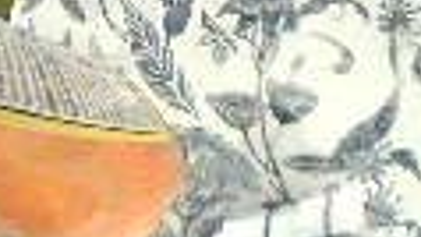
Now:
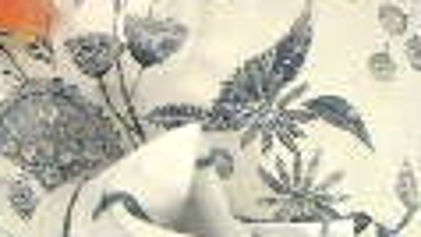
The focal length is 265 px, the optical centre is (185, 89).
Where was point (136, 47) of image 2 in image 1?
[277, 108]
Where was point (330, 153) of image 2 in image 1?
[398, 184]
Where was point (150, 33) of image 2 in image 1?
[289, 98]
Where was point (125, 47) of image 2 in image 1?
[267, 107]
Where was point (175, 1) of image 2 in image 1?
[309, 74]
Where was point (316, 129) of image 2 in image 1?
[392, 169]
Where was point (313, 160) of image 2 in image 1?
[388, 189]
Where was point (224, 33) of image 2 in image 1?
[342, 102]
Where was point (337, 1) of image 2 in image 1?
[414, 85]
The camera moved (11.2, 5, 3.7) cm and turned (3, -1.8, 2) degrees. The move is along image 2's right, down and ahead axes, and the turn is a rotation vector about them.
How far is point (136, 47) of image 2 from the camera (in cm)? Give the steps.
Same point in image 1: (277, 108)
Lens distortion: small
Without the rotation = (277, 108) rotated by (-3, 1.8, -2) degrees = (288, 119)
Shift in x = 288 − 136 = 152 px
Pixels from centre = 288 − 185 = 103 px
Depth = (focal length × move right − pixels from centre × move ahead) ÷ shift = (265 × 11.2 − 103 × 3.7) ÷ 152 = (2968 − 381.1) ÷ 152 = 2586.9 ÷ 152 = 17.0 cm
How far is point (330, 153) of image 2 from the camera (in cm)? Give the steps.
Same point in image 1: (398, 184)
Lens distortion: too large to triangulate
Estimated depth ≈ 13.7 cm
